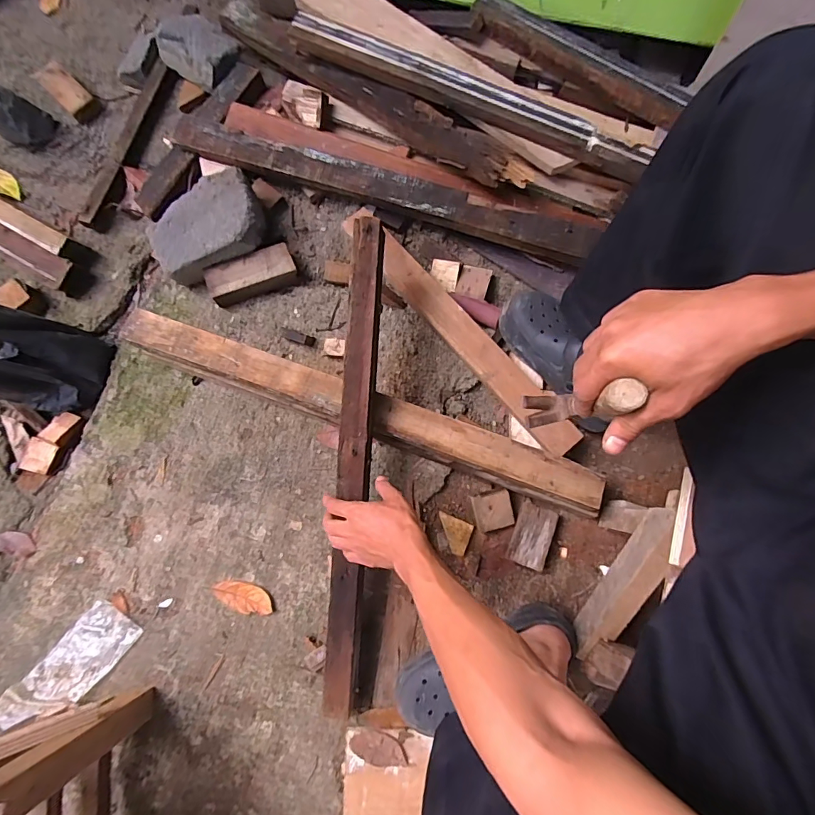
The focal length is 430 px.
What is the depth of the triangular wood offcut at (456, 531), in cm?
72.6
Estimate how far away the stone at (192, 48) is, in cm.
87.4
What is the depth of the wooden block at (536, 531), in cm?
71.4
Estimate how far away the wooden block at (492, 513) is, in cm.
72.6
